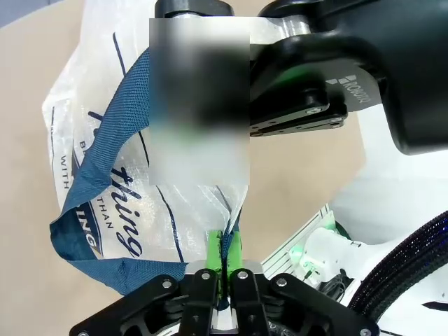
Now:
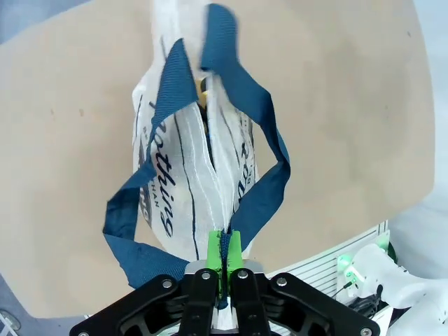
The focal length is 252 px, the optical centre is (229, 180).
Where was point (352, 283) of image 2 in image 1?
[312, 271]
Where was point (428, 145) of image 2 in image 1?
[350, 119]
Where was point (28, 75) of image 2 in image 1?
out of view
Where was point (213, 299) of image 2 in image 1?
on the gripper
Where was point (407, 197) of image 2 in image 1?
[342, 174]
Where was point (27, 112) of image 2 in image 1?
out of view
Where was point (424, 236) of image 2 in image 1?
[367, 205]
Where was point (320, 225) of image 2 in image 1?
[264, 226]
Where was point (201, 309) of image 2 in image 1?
on the gripper
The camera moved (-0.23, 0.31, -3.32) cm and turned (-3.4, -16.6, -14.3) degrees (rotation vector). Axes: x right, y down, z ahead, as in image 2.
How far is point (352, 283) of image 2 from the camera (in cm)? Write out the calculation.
Match in image 1: (312, 271)
Lens distortion: too large to triangulate
Depth ~ 69.9 cm
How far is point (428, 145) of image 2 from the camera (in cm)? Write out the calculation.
Match in image 1: (350, 119)
Lens distortion: too large to triangulate
Depth ~ 54.7 cm
